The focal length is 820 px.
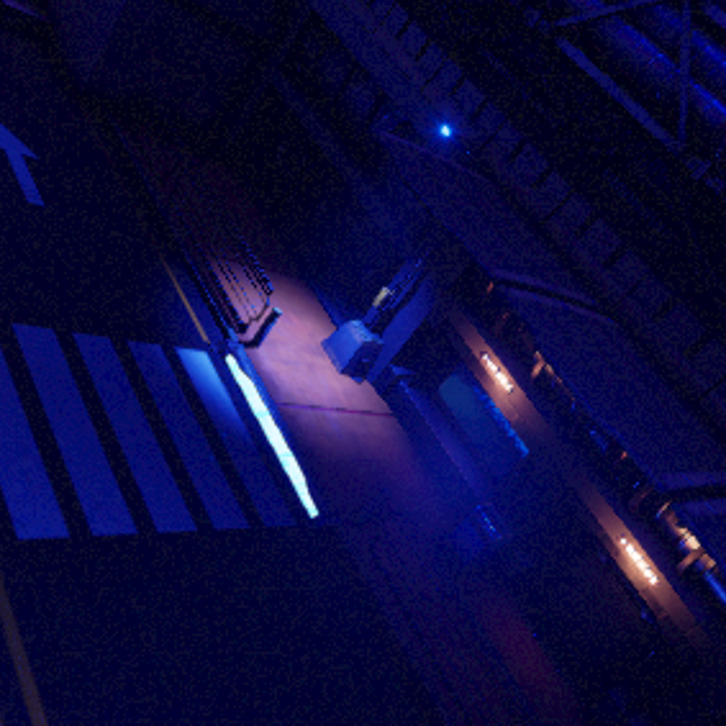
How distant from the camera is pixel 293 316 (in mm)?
20532

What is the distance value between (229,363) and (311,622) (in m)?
6.29

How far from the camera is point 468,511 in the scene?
1791cm

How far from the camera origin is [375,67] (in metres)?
21.3

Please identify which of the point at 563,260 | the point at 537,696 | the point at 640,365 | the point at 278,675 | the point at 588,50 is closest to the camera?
the point at 278,675

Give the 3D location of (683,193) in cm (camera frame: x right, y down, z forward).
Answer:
(606, -313, 1519)

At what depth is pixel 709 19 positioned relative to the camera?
14936mm

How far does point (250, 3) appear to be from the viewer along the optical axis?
76.9 ft

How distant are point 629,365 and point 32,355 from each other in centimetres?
1004

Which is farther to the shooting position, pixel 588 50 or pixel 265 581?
pixel 588 50

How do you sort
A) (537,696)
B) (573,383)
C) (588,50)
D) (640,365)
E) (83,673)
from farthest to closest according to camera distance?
(588,50)
(537,696)
(640,365)
(573,383)
(83,673)

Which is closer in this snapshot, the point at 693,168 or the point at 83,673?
the point at 83,673

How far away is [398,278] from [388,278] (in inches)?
49.1

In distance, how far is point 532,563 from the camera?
1689cm

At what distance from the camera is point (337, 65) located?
2294 centimetres

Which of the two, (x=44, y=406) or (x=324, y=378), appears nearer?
(x=44, y=406)

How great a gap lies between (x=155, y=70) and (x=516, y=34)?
34.0 feet

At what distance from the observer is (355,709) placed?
40.8 ft

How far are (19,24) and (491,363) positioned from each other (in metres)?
16.5

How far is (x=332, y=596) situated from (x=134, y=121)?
15.3 m

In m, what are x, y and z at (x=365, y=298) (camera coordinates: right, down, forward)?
(0.17, -1.58, 21.42)

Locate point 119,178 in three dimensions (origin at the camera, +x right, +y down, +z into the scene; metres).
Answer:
(-5.81, -4.40, 21.04)

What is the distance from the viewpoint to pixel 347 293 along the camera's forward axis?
2223cm
